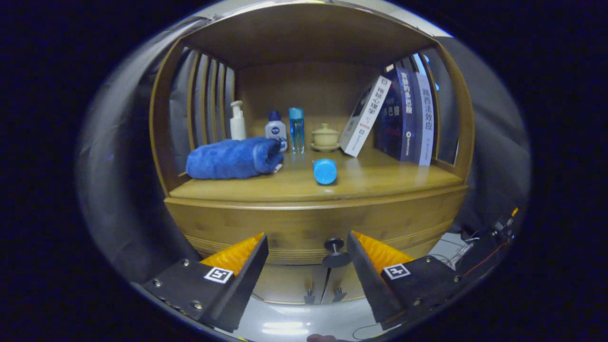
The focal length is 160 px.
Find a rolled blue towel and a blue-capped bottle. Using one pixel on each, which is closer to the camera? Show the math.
Rolled blue towel: at (232, 158), depth ≈ 21.6 cm
Blue-capped bottle: at (325, 171), depth ≈ 19.6 cm
Comparison: 19.6 < 21.6
Closer: blue-capped bottle
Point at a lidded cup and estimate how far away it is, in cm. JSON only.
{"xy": [325, 137], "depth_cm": 39.2}
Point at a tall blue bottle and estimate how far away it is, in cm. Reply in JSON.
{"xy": [297, 129], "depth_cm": 40.0}
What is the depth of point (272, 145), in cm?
25.9
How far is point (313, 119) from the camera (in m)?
0.47
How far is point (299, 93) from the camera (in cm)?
43.5
